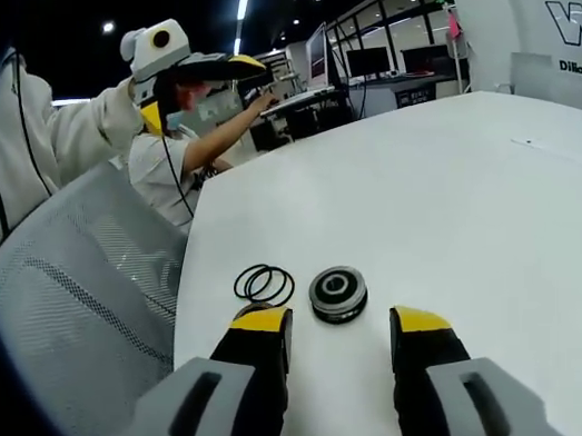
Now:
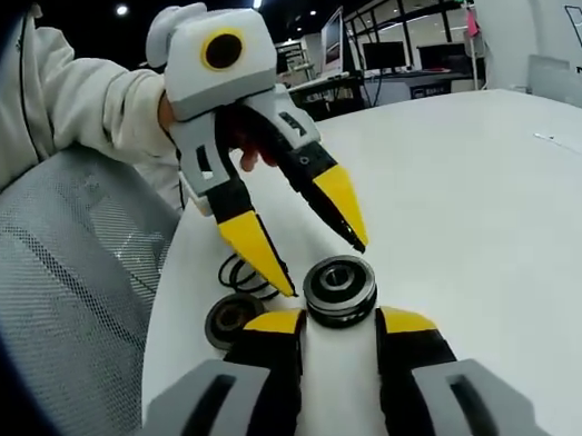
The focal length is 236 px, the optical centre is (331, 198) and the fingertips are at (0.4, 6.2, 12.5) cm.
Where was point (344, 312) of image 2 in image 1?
[342, 311]
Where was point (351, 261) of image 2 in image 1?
[345, 271]
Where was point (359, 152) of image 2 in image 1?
[349, 165]
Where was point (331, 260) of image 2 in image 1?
[330, 271]
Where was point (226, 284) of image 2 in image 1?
[242, 296]
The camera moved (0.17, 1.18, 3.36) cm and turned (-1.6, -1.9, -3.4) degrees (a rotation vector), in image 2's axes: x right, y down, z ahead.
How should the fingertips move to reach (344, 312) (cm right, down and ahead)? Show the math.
Same point in image 1: (342, 311)
Lens distortion: small
Without the rotation = (342, 311) rotated by (1.6, 1.9, 3.4) degrees = (343, 304)
Shift in y = 304 - 312 = -8 px, too small to triangulate
Estimated depth ≈ 11.1 cm
Right of the camera ≈ 0.7 cm
Down from the camera ≈ 5.9 cm
Offset = (right, down, depth) - fingertips = (0.7, 5.9, 11.1) - (0.4, 6.2, 12.5) = (0.3, -0.3, -1.4) cm
Between the fingers? yes
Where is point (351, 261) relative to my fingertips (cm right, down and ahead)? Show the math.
Same point in image 1: (345, 271)
Lens distortion: small
Without the rotation = (345, 271) rotated by (1.6, 1.9, 3.4) degrees = (349, 265)
Shift in y = 265 - 261 = 4 px, too small to triangulate
Estimated depth ≈ 13.2 cm
Right of the camera ≈ 1.1 cm
Down from the camera ≈ 3.7 cm
Offset = (right, down, depth) - fingertips = (1.1, 3.7, 13.2) - (0.4, 6.2, 12.5) = (0.7, -2.5, 0.7) cm
Between the fingers? no
